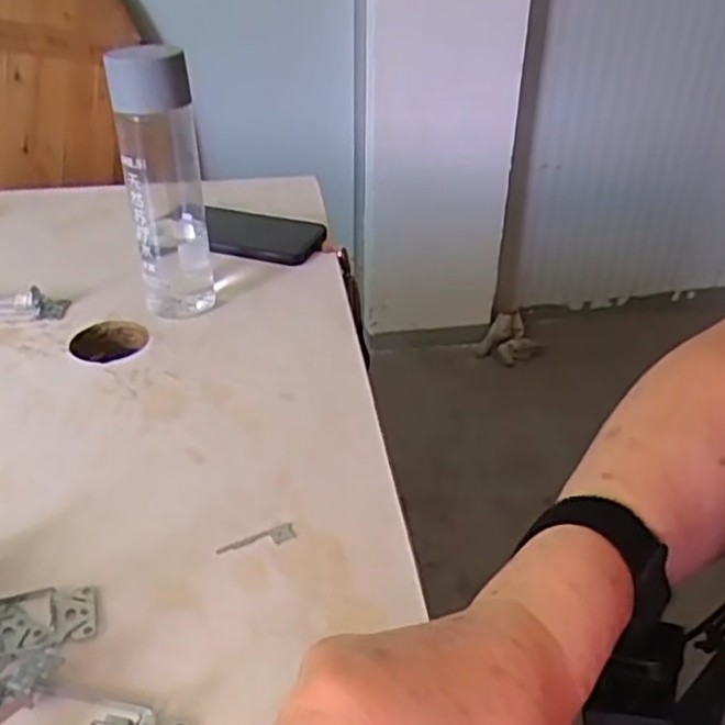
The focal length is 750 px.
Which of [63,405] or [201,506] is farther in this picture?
[63,405]

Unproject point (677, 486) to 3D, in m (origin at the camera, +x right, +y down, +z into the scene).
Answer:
(0.135, 0.053, 0.321)

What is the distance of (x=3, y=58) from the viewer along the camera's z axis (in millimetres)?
1304

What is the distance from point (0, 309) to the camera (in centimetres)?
60.4

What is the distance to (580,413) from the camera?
63.29 inches

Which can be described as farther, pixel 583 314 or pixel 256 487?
pixel 583 314

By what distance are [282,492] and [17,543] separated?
0.482 ft

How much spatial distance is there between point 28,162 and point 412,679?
4.595 feet

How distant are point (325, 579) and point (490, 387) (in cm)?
132.2

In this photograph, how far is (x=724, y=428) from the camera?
13.27 inches

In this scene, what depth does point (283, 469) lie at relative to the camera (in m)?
0.457

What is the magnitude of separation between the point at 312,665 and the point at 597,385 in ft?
4.998

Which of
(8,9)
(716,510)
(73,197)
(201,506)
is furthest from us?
(8,9)

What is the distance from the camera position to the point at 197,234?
60.8 centimetres

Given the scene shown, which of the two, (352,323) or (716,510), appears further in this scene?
(352,323)

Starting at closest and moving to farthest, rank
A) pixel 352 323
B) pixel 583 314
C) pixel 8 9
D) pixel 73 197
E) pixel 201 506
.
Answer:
pixel 201 506
pixel 352 323
pixel 73 197
pixel 8 9
pixel 583 314

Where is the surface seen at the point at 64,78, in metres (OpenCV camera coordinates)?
(-0.534, -0.508, 1.339)

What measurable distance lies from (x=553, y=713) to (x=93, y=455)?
32.6 centimetres

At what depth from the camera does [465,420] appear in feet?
5.209

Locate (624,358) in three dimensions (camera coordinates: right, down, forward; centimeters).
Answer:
(61.3, -0.9, 175.2)

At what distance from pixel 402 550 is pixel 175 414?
189 mm

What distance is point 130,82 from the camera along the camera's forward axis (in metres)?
0.500

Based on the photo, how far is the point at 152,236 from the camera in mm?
569
